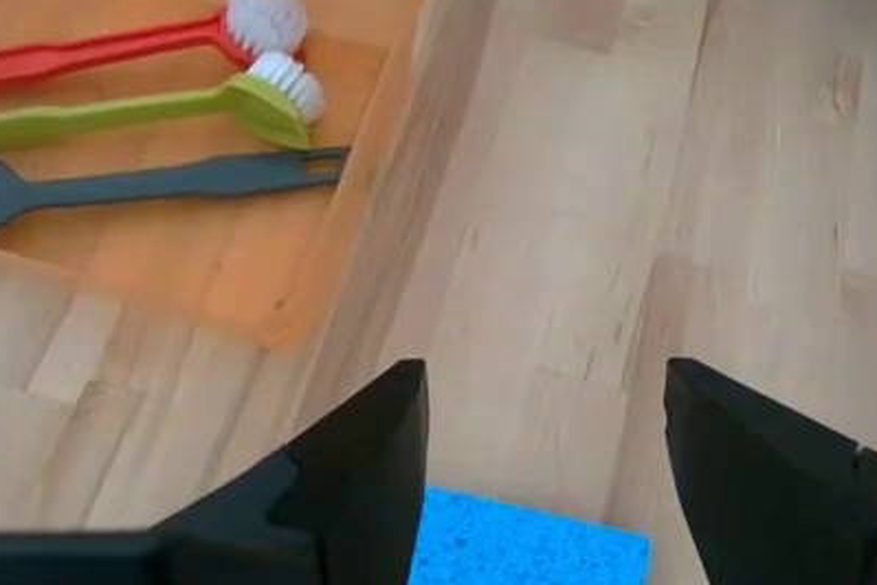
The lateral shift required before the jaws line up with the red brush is 11.9 cm to the left.
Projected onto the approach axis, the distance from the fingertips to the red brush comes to 25.5 cm.
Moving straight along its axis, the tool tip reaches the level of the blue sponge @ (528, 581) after 12.5 cm.
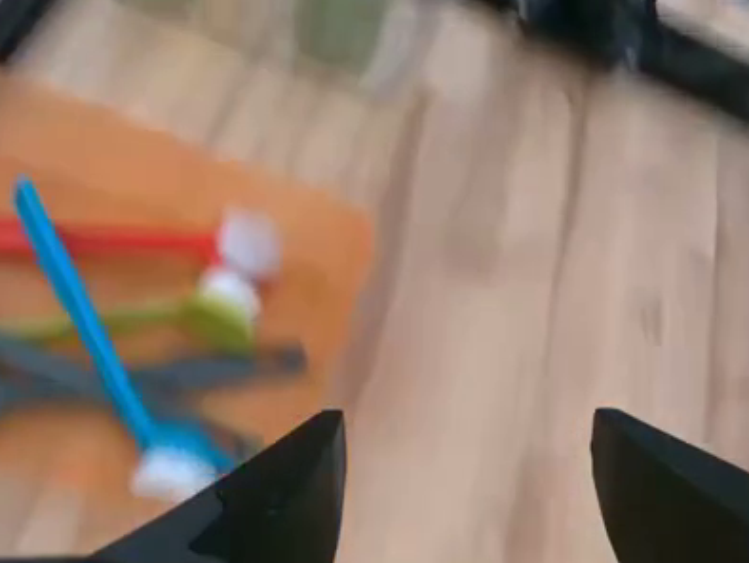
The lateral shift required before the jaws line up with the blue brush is 12.4 cm to the left.
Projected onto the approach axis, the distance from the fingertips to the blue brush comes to 15.9 cm.
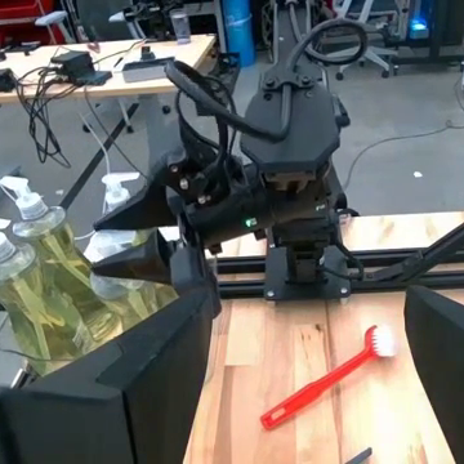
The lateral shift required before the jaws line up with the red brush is 12.2 cm to the right.
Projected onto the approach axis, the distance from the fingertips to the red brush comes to 34.5 cm.
